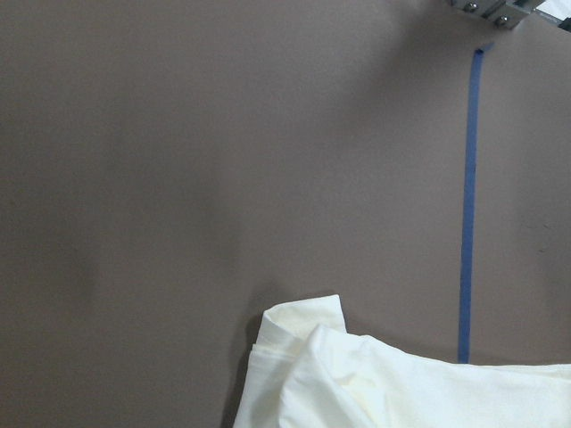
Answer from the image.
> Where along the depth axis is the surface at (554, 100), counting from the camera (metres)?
0.362 m.
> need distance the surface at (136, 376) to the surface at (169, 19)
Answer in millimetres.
Straight line: 213 mm.
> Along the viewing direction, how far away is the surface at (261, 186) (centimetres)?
Approximately 26.1 cm.
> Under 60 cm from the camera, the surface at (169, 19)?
yes
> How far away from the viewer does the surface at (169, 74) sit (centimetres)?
Roughly 25.4 cm from the viewpoint.
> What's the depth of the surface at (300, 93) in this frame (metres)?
Approximately 0.281 m.
